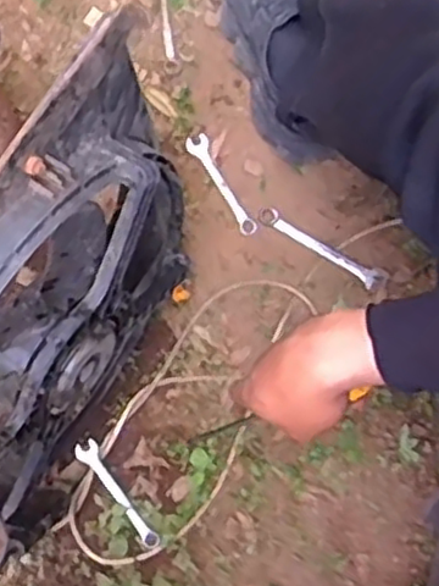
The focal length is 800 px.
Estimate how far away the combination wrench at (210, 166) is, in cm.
100.8
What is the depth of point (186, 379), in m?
0.910
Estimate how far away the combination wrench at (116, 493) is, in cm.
90.5
